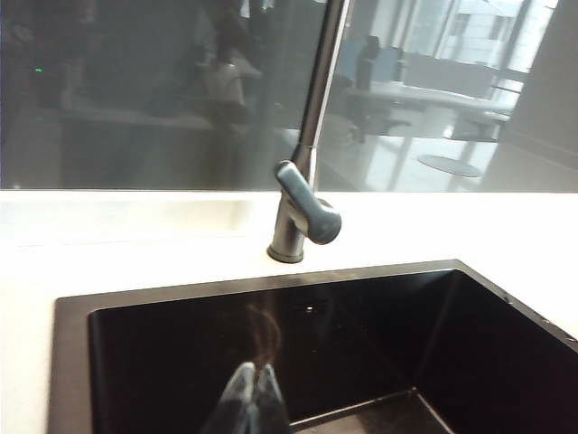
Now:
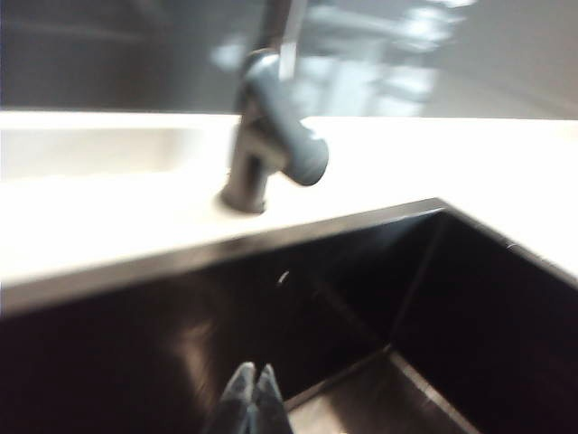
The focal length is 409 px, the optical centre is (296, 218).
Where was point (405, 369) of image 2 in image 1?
[429, 409]
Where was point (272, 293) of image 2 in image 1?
[300, 322]
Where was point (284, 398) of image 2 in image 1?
[316, 415]
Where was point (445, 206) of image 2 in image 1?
[460, 266]
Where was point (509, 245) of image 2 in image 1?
[511, 301]
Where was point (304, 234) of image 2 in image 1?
[326, 279]
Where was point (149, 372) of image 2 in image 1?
[209, 368]
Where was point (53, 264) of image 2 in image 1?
[157, 287]
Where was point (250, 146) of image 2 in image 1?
[288, 214]
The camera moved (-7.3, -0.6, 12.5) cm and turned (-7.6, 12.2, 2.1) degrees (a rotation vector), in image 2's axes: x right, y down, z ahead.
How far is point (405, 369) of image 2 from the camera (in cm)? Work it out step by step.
In image 1: (429, 409)
Lens distortion: small
Corrected for the turn = (429, 409) rotated by (7.6, -12.2, -2.1) degrees = (339, 337)
Disparity in x = 339 − 405 = -66 px
Pixels from centre = 339 − 296 = 43 px
Depth = (focal length × move right − pixels from centre × move ahead) ÷ disparity = (409 × (-7.3) − 43 × 12.5) ÷ (-66) = (-2985.7 − 537.5) ÷ (-66) = -3523.2 ÷ (-66) = 53.4 cm
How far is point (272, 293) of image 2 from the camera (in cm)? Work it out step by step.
In image 1: (300, 322)
Lens distortion: small
Corrected for the turn = (300, 322) rotated by (7.6, -12.2, -2.1) degrees = (215, 268)
Disparity in x = 215 − 272 = -57 px
Pixels from centre = 215 − 296 = -81 px
Depth = (focal length × move right − pixels from centre × move ahead) ÷ disparity = (409 × (-7.3) − (-81) × 12.5) ÷ (-57) = (-2985.7 − (-1012.5)) ÷ (-57) = -1973.2 ÷ (-57) = 34.6 cm
